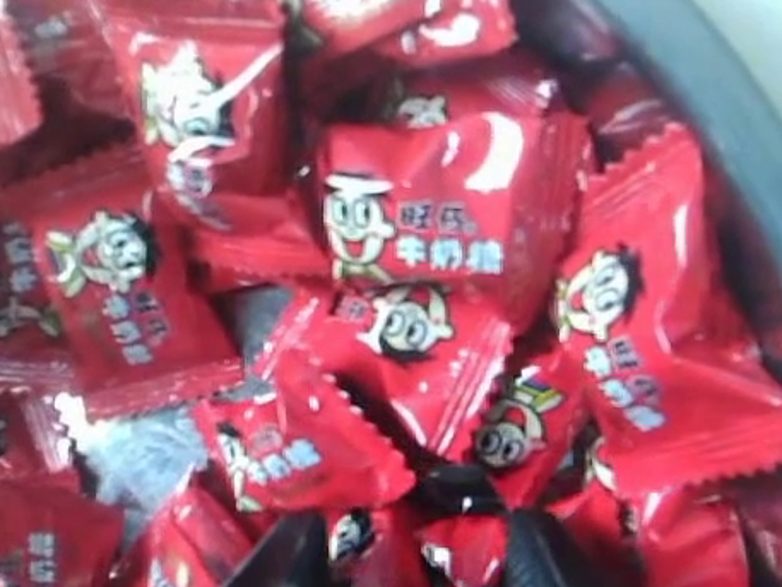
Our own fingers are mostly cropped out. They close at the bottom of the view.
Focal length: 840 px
1. distance left right from fingers to the red candy @ (690, 408)? Tell me briefly.
Probably 1.3 inches to the right.
2. How much up or down, in gripper terms, separates the jaws' aim from the red candy @ (690, 408)? Tell me briefly.
Looks like 1.1 inches up.
